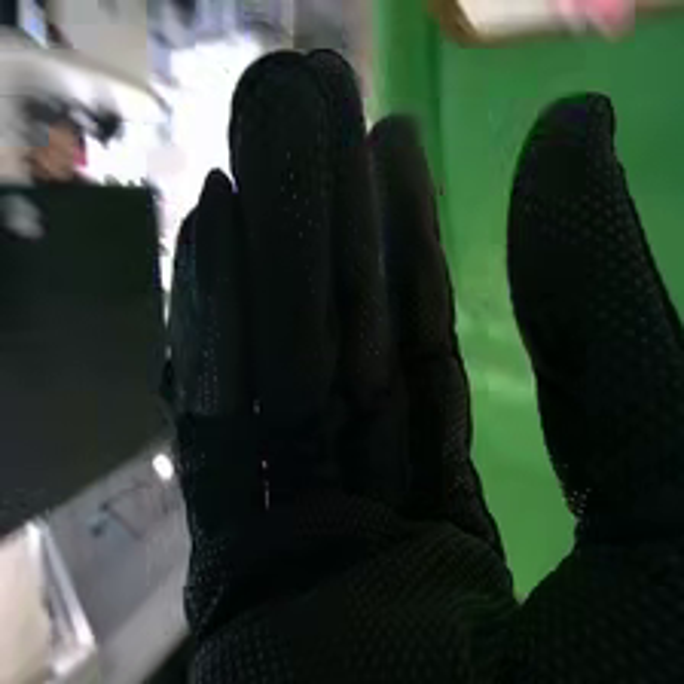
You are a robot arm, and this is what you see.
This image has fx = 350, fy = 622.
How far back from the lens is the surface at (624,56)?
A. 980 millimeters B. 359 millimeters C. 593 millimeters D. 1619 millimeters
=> A. 980 millimeters
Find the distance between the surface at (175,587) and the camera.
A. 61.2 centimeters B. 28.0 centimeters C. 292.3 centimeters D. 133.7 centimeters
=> C. 292.3 centimeters
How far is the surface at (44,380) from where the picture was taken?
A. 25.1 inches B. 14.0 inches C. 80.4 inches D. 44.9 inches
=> A. 25.1 inches
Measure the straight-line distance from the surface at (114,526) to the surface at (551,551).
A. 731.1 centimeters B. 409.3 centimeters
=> B. 409.3 centimeters
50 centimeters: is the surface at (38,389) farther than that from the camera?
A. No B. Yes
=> B. Yes
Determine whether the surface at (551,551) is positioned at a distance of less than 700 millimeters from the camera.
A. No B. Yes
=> A. No
